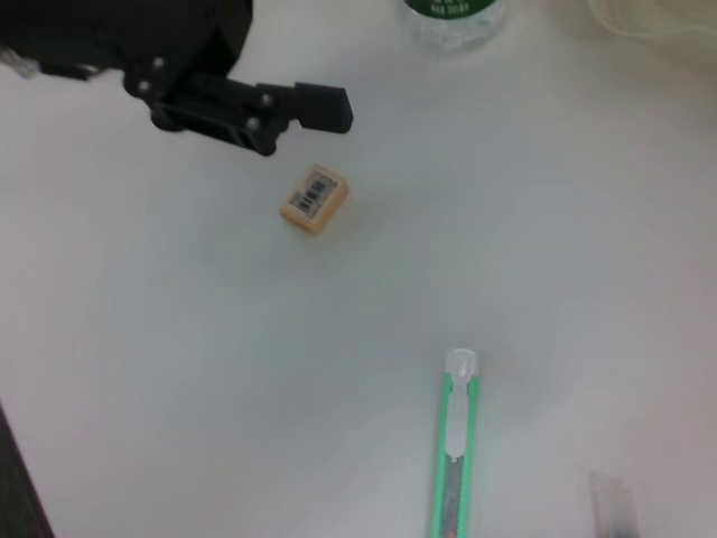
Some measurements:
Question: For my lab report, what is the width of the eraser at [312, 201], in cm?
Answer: 2.3 cm.

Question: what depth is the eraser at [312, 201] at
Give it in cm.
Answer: 34.2 cm.

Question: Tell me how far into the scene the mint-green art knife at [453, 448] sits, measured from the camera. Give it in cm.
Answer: 28.8 cm.

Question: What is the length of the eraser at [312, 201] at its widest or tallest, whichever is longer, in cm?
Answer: 3.4 cm.

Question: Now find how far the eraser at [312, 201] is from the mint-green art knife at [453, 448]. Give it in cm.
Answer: 13.9 cm.

